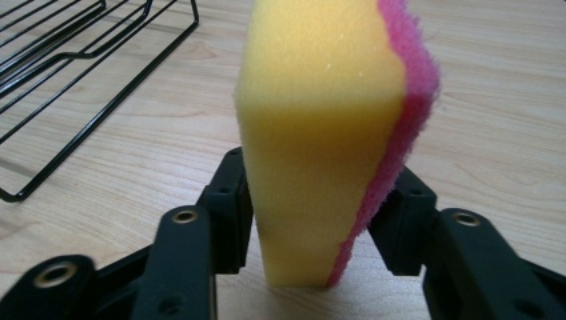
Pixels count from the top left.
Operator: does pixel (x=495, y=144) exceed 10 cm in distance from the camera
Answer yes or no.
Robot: Yes
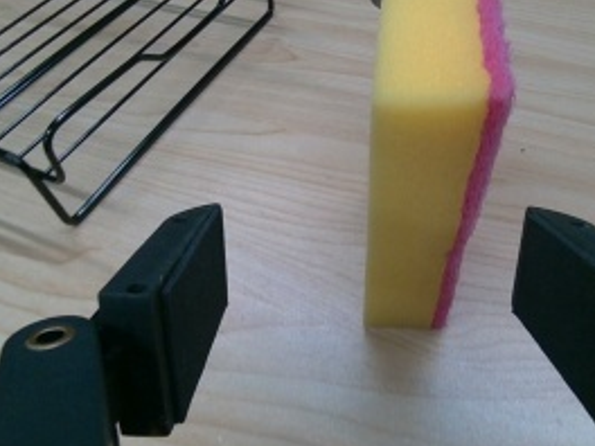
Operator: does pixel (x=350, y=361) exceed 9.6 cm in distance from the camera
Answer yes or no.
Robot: Yes
